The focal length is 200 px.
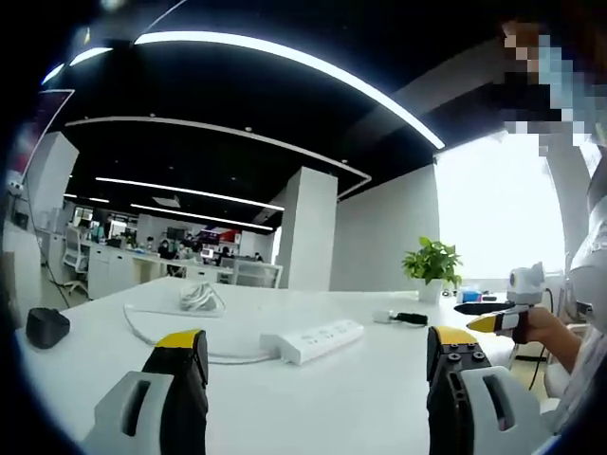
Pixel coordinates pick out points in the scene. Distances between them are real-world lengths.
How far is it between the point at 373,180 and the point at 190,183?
4.417m

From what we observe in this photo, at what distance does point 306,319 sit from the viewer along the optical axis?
1.664 ft

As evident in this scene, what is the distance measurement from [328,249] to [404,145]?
6.827 ft

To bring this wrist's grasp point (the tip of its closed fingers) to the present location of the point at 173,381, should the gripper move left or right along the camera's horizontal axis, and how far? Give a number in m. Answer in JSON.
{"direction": "left", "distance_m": 0.051}

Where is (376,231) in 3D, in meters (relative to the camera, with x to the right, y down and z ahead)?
(1.057, -0.138, 3.265)

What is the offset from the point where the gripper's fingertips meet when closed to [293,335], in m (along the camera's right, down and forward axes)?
(-0.028, 0.097, 0.162)

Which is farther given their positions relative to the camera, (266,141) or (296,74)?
(266,141)

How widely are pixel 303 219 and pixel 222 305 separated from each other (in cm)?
282.6

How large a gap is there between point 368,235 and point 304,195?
1.288 metres

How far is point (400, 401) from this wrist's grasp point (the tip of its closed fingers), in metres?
0.159

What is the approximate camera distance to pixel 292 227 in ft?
10.431

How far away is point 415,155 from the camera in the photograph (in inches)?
104.82

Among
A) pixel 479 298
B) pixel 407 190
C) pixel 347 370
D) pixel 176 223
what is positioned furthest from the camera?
pixel 176 223

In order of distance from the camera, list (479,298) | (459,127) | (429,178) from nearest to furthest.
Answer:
1. (479,298)
2. (459,127)
3. (429,178)

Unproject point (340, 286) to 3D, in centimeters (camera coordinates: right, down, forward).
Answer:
(52.1, 90.3, 379.7)

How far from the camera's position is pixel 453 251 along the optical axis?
0.906 metres

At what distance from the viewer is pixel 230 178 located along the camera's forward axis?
4.213 m

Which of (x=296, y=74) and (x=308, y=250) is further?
(x=308, y=250)

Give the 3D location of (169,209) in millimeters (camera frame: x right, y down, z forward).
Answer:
(-4032, -870, 4548)

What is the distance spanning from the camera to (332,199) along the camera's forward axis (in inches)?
139.24

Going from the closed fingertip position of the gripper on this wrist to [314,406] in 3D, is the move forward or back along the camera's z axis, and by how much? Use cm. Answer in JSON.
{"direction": "forward", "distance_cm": 2.4}

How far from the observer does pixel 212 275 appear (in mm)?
2179

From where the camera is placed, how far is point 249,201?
16.648 ft

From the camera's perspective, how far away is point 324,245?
10.951ft

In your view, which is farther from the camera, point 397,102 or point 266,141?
point 266,141

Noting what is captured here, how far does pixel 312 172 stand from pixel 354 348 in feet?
11.115

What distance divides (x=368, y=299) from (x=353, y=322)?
0.716 m
